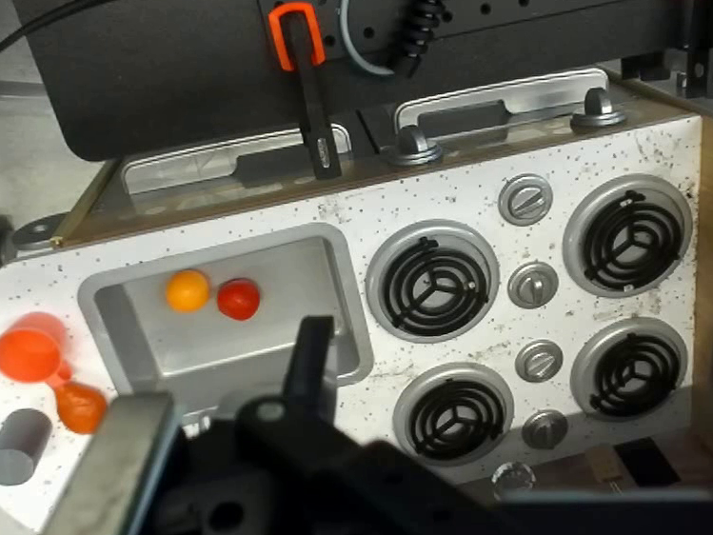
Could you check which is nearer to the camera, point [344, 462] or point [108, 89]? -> point [344, 462]
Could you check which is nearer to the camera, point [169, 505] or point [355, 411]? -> point [169, 505]
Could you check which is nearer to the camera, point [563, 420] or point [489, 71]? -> point [489, 71]
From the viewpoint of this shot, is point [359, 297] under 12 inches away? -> Nope
